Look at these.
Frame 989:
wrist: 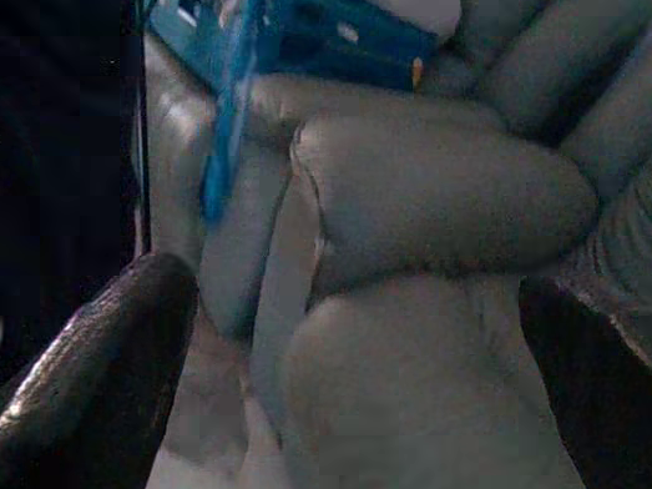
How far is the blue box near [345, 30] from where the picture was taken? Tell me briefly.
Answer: 34 inches from the camera.
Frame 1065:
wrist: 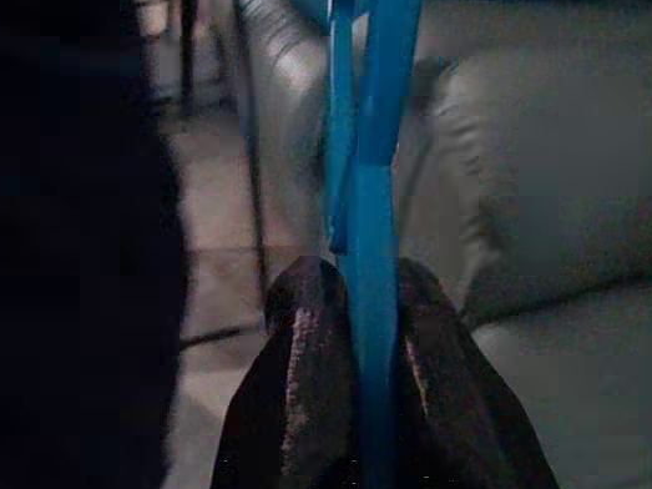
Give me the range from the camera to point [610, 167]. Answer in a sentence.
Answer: The depth is 15 inches.
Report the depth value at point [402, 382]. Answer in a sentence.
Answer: I'd estimate 3 inches.
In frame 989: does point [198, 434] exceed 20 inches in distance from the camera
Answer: yes
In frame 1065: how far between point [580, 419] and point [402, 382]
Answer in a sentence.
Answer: That's roughly 14 inches.
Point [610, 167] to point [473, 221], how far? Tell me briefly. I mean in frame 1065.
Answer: Close to 5 inches.
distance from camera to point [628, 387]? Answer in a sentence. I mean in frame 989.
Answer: The depth is 3 inches.
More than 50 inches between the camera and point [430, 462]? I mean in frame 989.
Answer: no
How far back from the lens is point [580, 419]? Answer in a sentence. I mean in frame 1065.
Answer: Point [580, 419] sits about 14 inches away.
